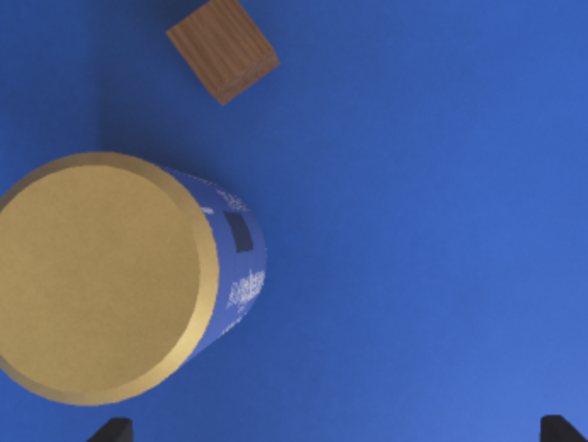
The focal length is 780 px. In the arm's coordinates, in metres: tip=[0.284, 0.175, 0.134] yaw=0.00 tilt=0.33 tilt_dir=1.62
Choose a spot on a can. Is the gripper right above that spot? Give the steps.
Can: at (109, 276)
Spot straight below the gripper: (347, 315)
Offset right in the image ≈ -0.061 m
Offset up in the image ≈ 0.023 m
Image right, in the arm's axes = (cos(yaw), sin(yaw)) = (cos(0.00), sin(0.00)) = (1.000, 0.000)
Image up, in the arm's axes = (-sin(yaw), cos(yaw)) = (0.000, 1.000)
Move = offset right × image right + offset up × image up = -0.061 × (1.000, 0.000) + 0.023 × (0.000, 1.000) = (-0.061, 0.023) m
Goal = tip + move = (0.284, 0.175) + (-0.061, 0.023) = (0.223, 0.198) m
Length of the move = √((-0.061)² + 0.023²) = 0.065 m
Lined up (within 0.02 m)? 0.065 ≥ 0.02, so no
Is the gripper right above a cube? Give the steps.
Cube: at (223, 46)
Spot straight below the gripper: (347, 315)
Offset right in the image ≈ -0.048 m
Offset up in the image ≈ 0.106 m
Image right, in the arm's axes = (cos(yaw), sin(yaw)) = (cos(0.00), sin(0.00)) = (1.000, 0.000)
Image up, in the arm's axes = (-sin(yaw), cos(yaw)) = (0.000, 1.000)
Move = offset right × image right + offset up × image up = -0.048 × (1.000, 0.000) + 0.106 × (0.000, 1.000) = (-0.048, 0.106) m
Goal = tip + move = (0.284, 0.175) + (-0.048, 0.106) = (0.236, 0.281) m
Length of the move = √((-0.048)² + 0.106²) = 0.116 m
Lined up (within 0.02 m)? 0.116 ≥ 0.02, so no
